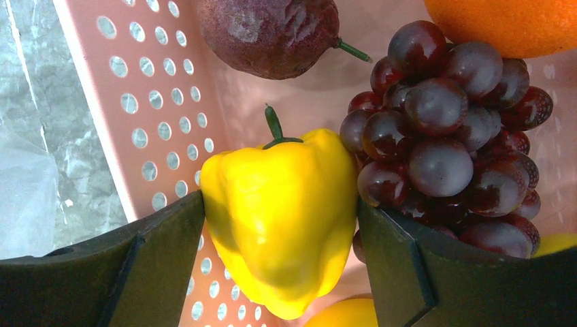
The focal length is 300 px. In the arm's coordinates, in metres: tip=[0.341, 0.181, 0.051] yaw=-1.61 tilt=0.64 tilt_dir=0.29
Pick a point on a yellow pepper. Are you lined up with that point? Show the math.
Yellow pepper: at (279, 185)
Spot straight below the gripper: (282, 199)
Error right in the image ≈ 0.009 m
Error up in the image ≈ 0.020 m
Image right, in the arm's axes = (cos(yaw), sin(yaw)) = (cos(-1.61), sin(-1.61)) = (-0.039, -0.999)
Image up, in the arm's axes = (-sin(yaw), cos(yaw)) = (0.999, -0.039)
Move = error right * image right + error up * image up = 0.009 * (-0.039, -0.999) + 0.020 * (0.999, -0.039) = (0.020, -0.010) m
New position = tip + move = (0.341, 0.181) + (0.020, -0.010) = (0.361, 0.171) m
Distance to move = sqrt(0.020^2 + (-0.010)^2) = 0.022 m
Lined up (within 0.02 m)? 0.022 >= 0.02, so no
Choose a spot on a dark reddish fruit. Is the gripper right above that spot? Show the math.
Dark reddish fruit: at (529, 112)
Spot straight below the gripper: (282, 199)
Error right in the image ≈ 0.099 m
Error up in the image ≈ 0.046 m
Image right, in the arm's axes = (cos(yaw), sin(yaw)) = (cos(-1.61), sin(-1.61)) = (-0.039, -0.999)
Image up, in the arm's axes = (-sin(yaw), cos(yaw)) = (0.999, -0.039)
Move = error right * image right + error up * image up = 0.099 * (-0.039, -0.999) + 0.046 * (0.999, -0.039) = (0.042, -0.101) m
New position = tip + move = (0.341, 0.181) + (0.042, -0.101) = (0.383, 0.080) m
Distance to move = sqrt(0.042^2 + (-0.101)^2) = 0.109 m
Lined up (within 0.02 m)? 0.109 >= 0.02, so no
